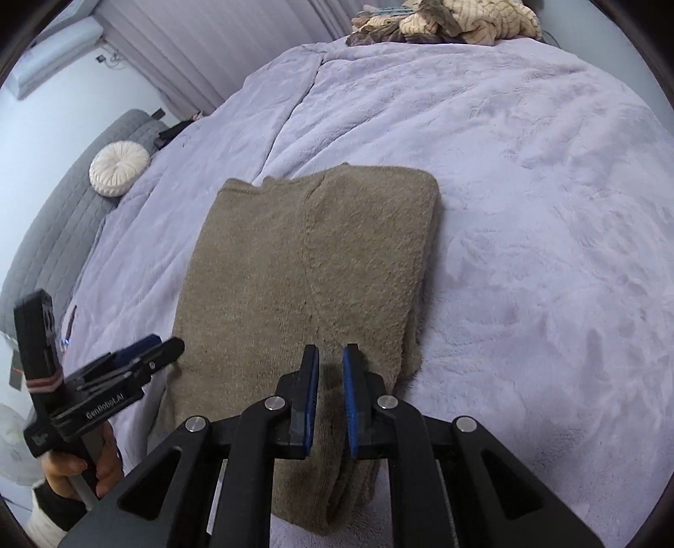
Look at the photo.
Question: What's the camera depth reading for the sweater at (303,253), in centimetres? Just the number.
Answer: 16.2

Question: How much distance lies between point (327,250) and the sweater at (303,253), point to point, in centimetres? Just the number.
Answer: 1.6

Question: How far is point (231,219) to point (441,233), in centimetres? Just the number.
Answer: 18.6

